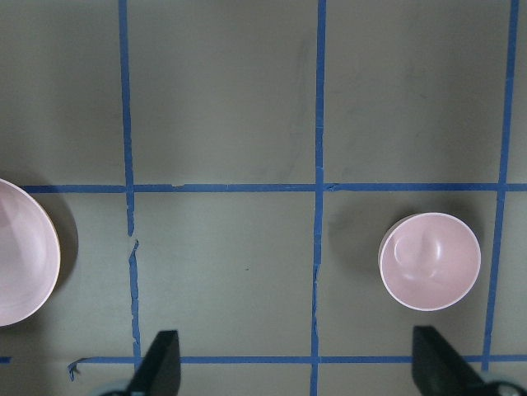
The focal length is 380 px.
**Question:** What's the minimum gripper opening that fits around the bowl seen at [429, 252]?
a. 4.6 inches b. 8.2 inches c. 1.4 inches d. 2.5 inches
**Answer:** a.

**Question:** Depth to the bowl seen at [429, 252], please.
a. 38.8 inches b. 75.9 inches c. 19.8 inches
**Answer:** c.

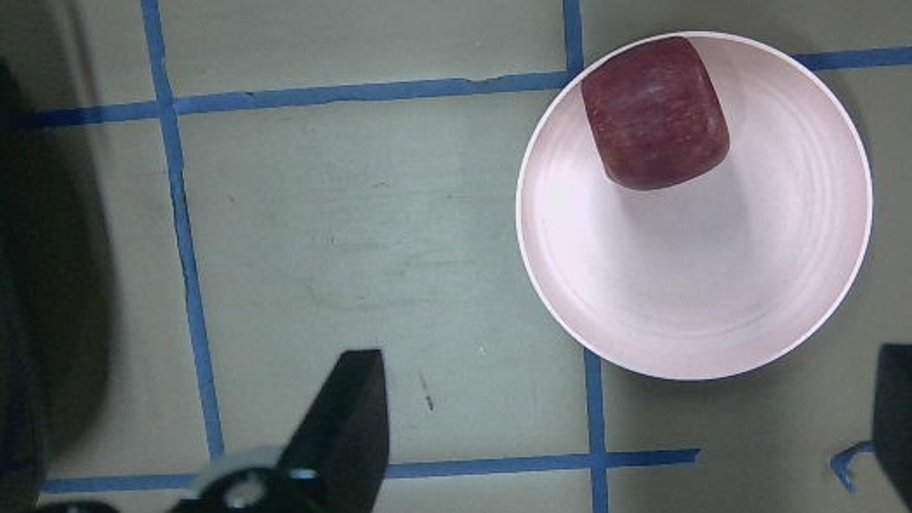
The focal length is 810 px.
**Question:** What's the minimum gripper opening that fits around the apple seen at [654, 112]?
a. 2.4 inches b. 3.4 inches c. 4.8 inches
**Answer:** a.

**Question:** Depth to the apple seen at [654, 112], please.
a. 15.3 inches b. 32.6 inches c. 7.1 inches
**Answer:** a.

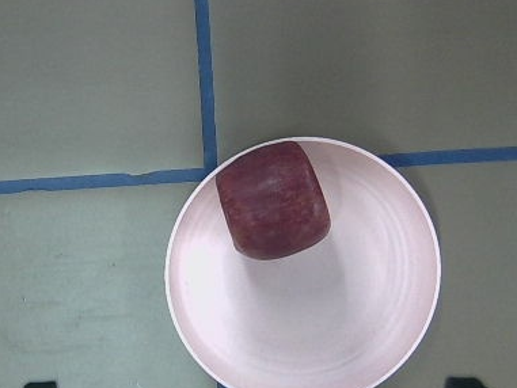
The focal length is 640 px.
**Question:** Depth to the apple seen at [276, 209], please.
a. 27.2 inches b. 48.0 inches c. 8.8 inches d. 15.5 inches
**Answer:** d.

